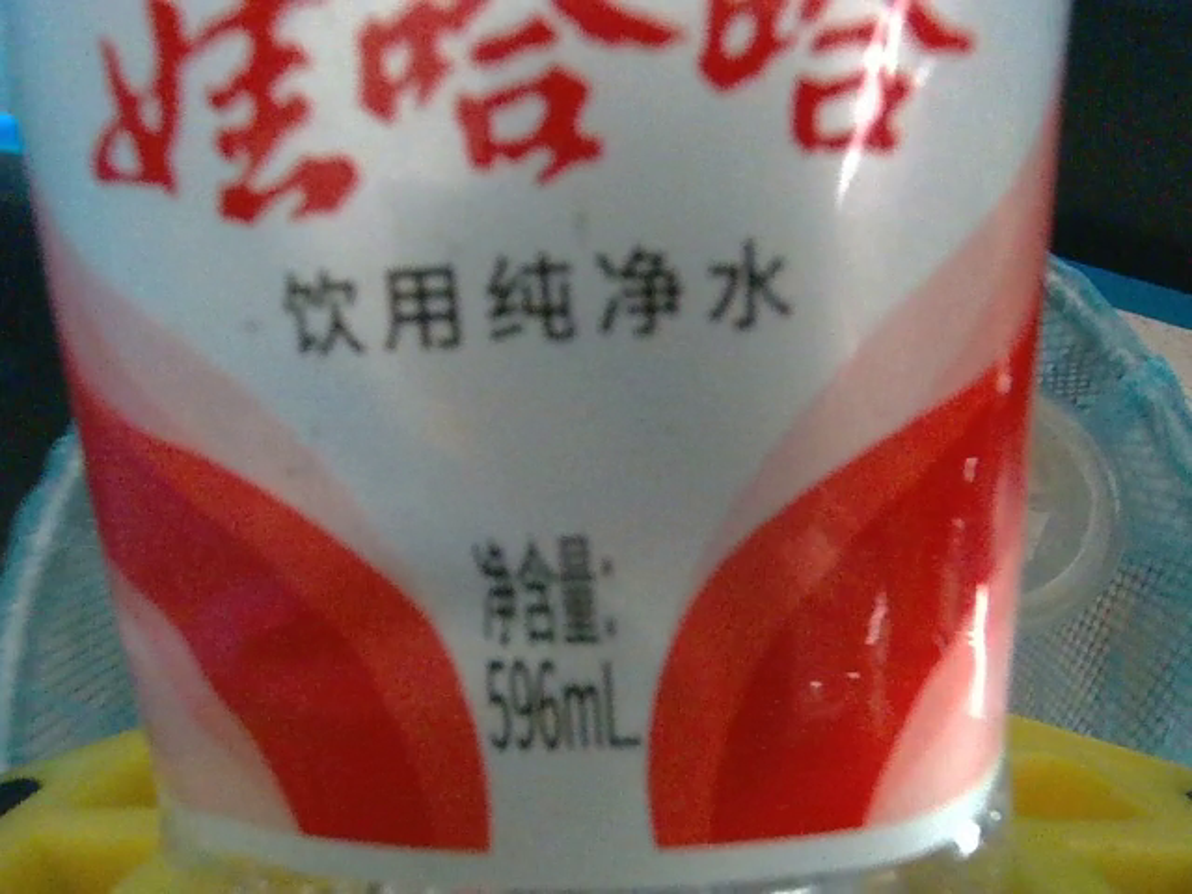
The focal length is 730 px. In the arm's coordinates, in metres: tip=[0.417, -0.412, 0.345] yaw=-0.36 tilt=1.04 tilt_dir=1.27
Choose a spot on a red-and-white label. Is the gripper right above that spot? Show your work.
Red-and-white label: pixel (548, 362)
Spot straight below the gripper: (605, 712)
Gap right in the picture: about 0.002 m
Gap up in the picture: about 0.010 m
Picture right, in the arm's axes = (cos(yaw), sin(yaw)) = (cos(-0.36), sin(-0.36)) = (0.936, -0.352)
Picture up, in the arm's axes = (-sin(yaw), cos(yaw)) = (0.352, 0.936)
Move = gap right * picture right + gap up * picture up = 0.002 * (0.936, -0.352) + 0.010 * (0.352, 0.936) = (0.005, 0.009) m
Target = tip + move = (0.417, -0.412) + (0.005, 0.009) = (0.422, -0.403) m
Distance to move = sqrt(0.005^2 + 0.009^2) = 0.010 m
Lined up (within 0.02 m)? 0.010 < 0.02, so yes
